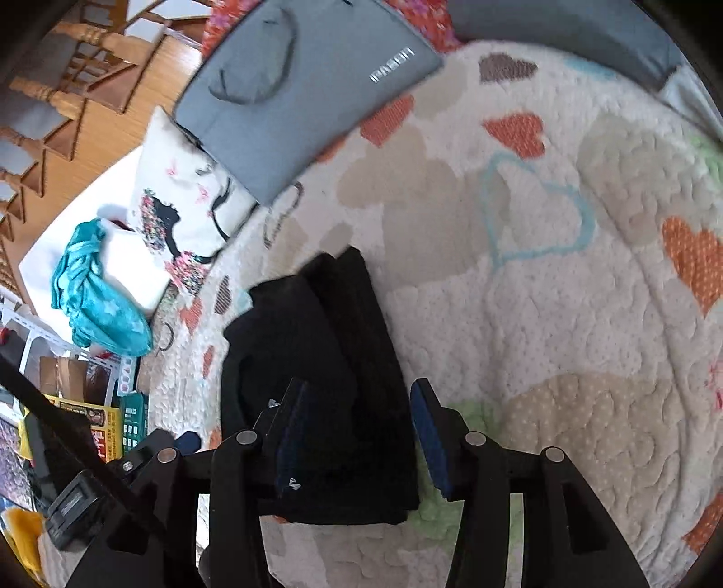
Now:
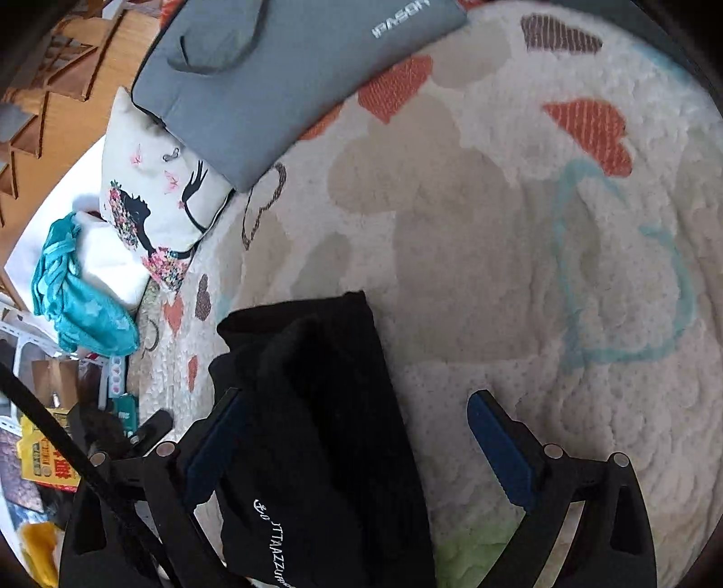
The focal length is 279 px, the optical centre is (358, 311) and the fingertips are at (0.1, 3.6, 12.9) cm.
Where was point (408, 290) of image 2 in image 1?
[390, 248]
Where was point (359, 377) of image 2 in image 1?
[355, 300]
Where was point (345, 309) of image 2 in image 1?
[346, 254]
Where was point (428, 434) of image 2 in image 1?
[405, 338]
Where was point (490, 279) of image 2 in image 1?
[442, 232]
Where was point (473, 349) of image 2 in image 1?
[433, 274]
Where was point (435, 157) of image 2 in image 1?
[410, 166]
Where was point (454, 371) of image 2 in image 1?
[421, 291]
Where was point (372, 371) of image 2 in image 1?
[364, 296]
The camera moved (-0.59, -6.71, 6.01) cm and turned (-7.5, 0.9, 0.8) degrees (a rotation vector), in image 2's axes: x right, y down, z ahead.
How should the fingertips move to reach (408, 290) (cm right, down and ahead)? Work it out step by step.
Same point in image 1: (390, 248)
Lens distortion: small
Corrected for the turn = (390, 248) rotated by (7.5, -0.9, -0.8) degrees = (386, 208)
Disparity in y = 208 − 290 = -82 px
Pixels from centre = 208 − 311 = -103 px
Depth = (focal length × move down − pixels from centre × move ahead) ÷ disparity = (279 × (-6.71) − (-103) × 6.01) ÷ (-82) = (-1872.09 − (-619.03)) ÷ (-82) = -1253.06 ÷ (-82) = 15.3 cm
Right of the camera = (x − centre x) × depth ÷ focal length = (408 − 358) × 15.3 ÷ 279 = 2.7 cm
Down from the camera = (y − centre y) × depth ÷ focal length = (290 − 311) × 15.3 ÷ 279 = -1.2 cm
Offset = (right, down, depth) − fingertips = (2.7, -1.2, 15.3) − (0.1, 3.6, 12.9) = (2.6, -4.8, 2.4) cm
Would closing now pinch that exact spot? no
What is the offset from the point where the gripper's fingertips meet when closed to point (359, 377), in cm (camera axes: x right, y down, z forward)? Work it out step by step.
Same point in image 1: (355, 300)
Lens distortion: small
Corrected for the turn = (355, 300) rotated by (7.5, -0.9, -0.8) degrees = (350, 263)
Disparity in y = 263 − 377 = -114 px
Pixels from centre = 263 − 311 = -48 px
Depth = (focal length × move down − pixels from centre × move ahead) ÷ disparity = (279 × (-6.71) − (-48) × 6.01) ÷ (-114) = (-1872.09 − (-288.48)) ÷ (-114) = -1583.61 ÷ (-114) = 13.9 cm
Right of the camera = (x − centre x) × depth ÷ focal length = (359 − 358) × 13.9 ÷ 279 = 0.0 cm
Down from the camera = (y − centre y) × depth ÷ focal length = (377 − 311) × 13.9 ÷ 279 = 3.3 cm
Offset = (right, down, depth) − fingertips = (0.0, 3.3, 13.9) − (0.1, 3.6, 12.9) = (-0.1, -0.3, 1.0) cm
Would closing now pinch that exact spot? maybe
